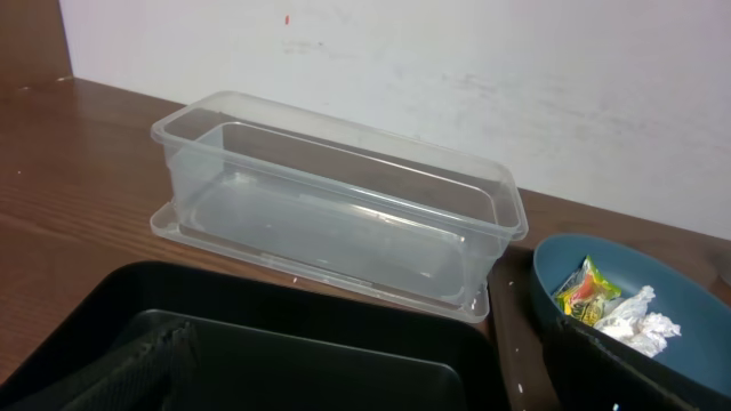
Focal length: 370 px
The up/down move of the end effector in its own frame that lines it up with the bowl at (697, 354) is 20.5 centimeters down.
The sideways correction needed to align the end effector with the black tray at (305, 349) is 4.6 centimeters left.
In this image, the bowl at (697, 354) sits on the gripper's right.
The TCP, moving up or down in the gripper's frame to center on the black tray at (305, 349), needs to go 14.4 centimeters down.
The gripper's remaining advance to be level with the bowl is 17.9 centimeters.
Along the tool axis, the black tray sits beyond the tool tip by 12.8 centimeters.
